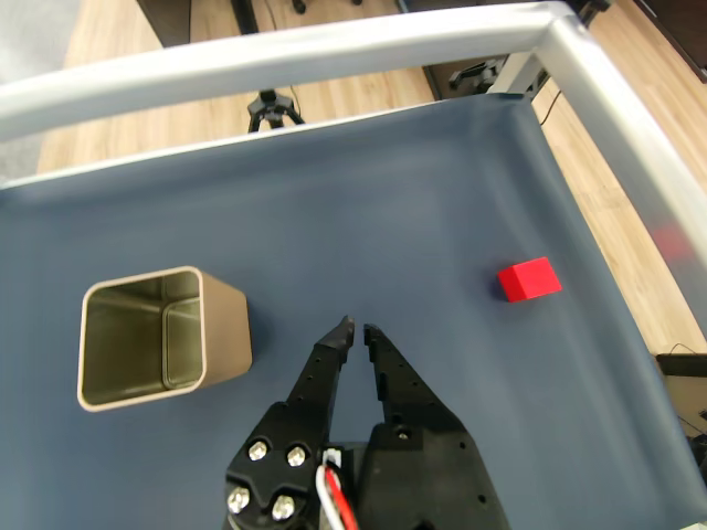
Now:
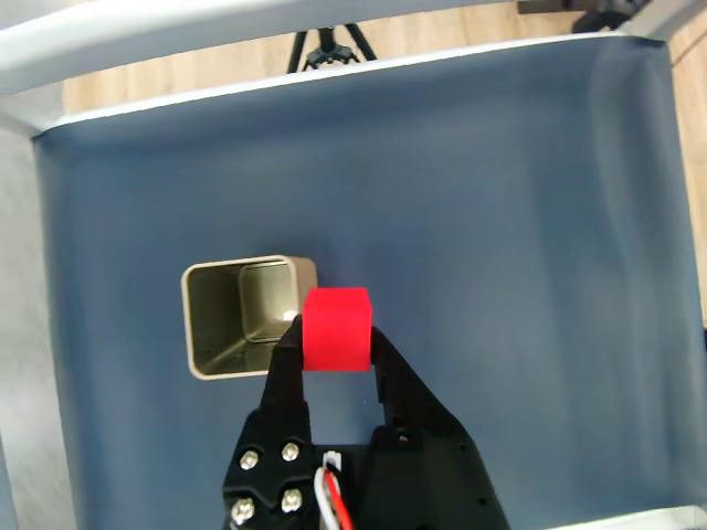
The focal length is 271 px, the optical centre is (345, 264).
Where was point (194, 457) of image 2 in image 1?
out of view
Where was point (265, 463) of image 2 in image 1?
on the gripper
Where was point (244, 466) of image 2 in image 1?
on the gripper
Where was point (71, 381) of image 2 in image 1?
out of view
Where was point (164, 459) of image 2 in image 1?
out of view
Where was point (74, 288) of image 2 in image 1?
out of view
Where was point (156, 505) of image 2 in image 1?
out of view
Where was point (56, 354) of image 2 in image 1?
out of view
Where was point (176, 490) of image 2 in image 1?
out of view
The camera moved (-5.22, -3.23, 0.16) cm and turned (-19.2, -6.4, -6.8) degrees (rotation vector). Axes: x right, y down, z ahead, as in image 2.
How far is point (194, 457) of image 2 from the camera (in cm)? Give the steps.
Match in image 1: out of view, so can't triangulate
Estimated depth ≈ 24.5 cm
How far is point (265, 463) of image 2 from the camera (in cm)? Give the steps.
Match in image 1: it moves with the camera, so can't triangulate
Estimated depth ≈ 7.4 cm
